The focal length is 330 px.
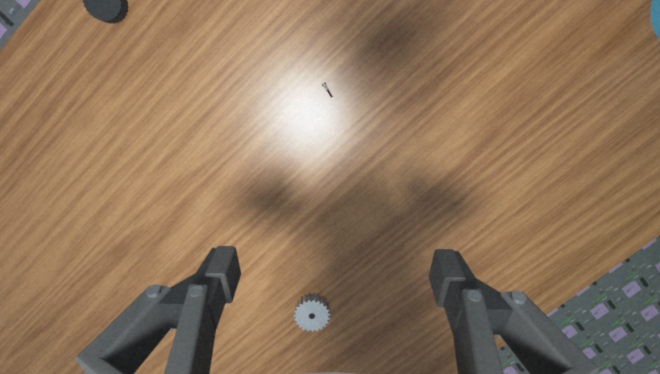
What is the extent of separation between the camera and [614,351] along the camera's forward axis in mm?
1479

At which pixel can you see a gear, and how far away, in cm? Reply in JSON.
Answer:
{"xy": [312, 312], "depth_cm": 39.4}

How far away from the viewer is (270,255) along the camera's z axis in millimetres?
392

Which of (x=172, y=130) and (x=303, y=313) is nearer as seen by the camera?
(x=172, y=130)

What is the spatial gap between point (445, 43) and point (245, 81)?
0.209m

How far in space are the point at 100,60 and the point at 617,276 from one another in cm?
185.1

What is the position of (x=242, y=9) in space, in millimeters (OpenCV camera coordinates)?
(-86, -176, 325)

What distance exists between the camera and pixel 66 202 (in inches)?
14.62

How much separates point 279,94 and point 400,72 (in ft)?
0.422

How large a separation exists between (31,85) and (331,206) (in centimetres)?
33.9

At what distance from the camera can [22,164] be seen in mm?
360

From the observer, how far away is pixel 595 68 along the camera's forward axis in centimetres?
34.5

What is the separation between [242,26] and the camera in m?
0.328

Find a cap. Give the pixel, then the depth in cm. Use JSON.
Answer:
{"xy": [106, 6], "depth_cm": 31.1}

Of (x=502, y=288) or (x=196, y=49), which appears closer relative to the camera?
(x=196, y=49)

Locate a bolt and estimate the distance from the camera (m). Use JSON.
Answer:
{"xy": [327, 89], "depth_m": 0.342}

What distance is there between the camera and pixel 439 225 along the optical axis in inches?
15.20

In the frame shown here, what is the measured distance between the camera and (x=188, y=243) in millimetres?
387

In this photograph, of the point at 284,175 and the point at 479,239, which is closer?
the point at 284,175

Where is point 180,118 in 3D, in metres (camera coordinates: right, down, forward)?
(-0.160, -0.073, 0.350)
